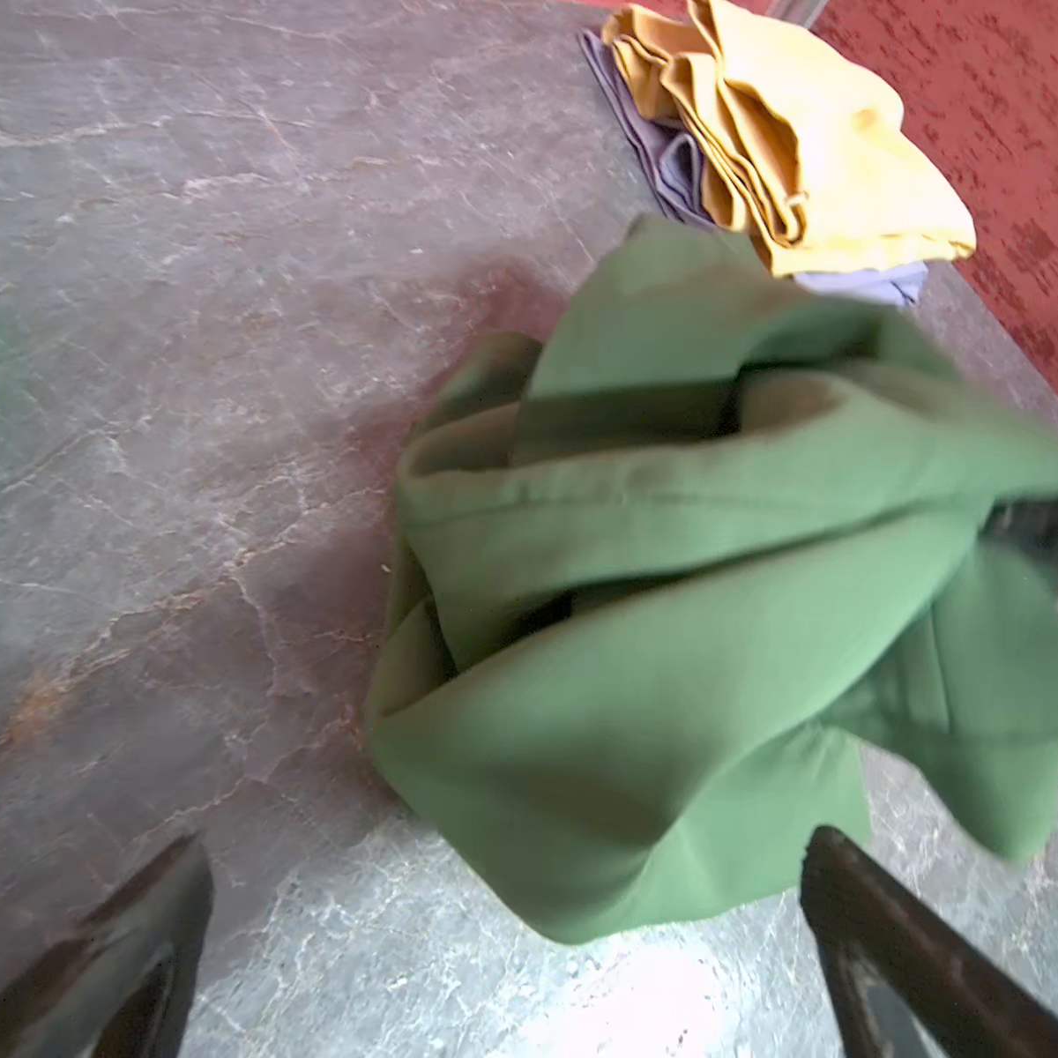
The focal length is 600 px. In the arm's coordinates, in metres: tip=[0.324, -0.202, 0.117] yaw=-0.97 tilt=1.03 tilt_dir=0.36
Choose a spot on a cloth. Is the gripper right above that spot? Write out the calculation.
Cloth: at (699, 582)
Spot straight below the gripper: (378, 871)
Offset right in the picture ~ 0.032 m
Offset up in the picture ~ 0.043 m
Picture right, in the arm's axes = (cos(yaw), sin(yaw)) = (cos(-0.97), sin(-0.97)) = (0.565, -0.825)
Picture up, in the arm's axes = (-sin(yaw), cos(yaw)) = (0.825, 0.565)
Move = offset right * picture right + offset up * picture up = 0.032 * (0.565, -0.825) + 0.043 * (0.825, 0.565) = (0.054, -0.002) m
New position = tip + move = (0.324, -0.202) + (0.054, -0.002) = (0.378, -0.204) m
Length of the move = sqrt(0.054**2 + (-0.002)**2) = 0.054 m
Lined up (within 0.02 m)? 0.054 >= 0.02, so no
